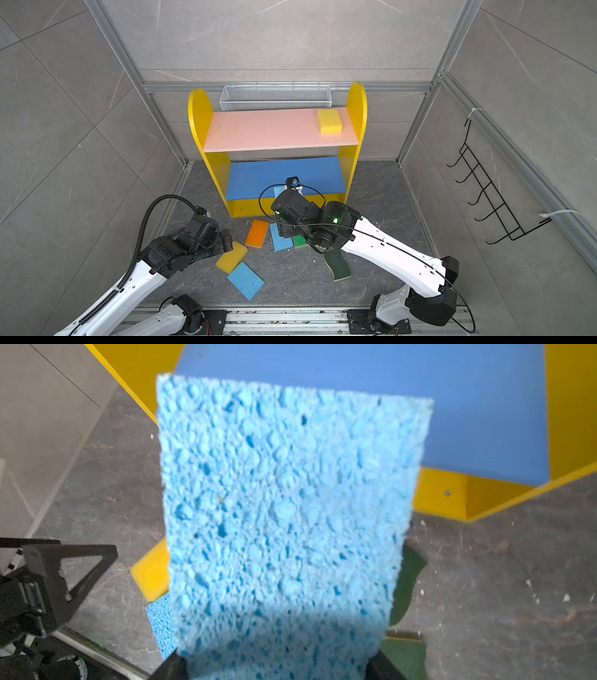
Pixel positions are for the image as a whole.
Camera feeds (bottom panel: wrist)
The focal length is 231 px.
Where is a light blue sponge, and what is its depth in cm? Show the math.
Location: (283, 509)
Edges: (168, 544), (401, 568)
Apparent size = sqrt((401 - 168)^2 + (568 - 544)^2) = 234 px
Actual size: about 7.2 cm
Distance from the camera = focal length * actual size / apparent size = 231 * 7.2 / 234 = 7.1 cm
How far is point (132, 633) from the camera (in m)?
0.40
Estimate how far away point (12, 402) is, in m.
0.46
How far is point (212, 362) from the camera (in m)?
0.35
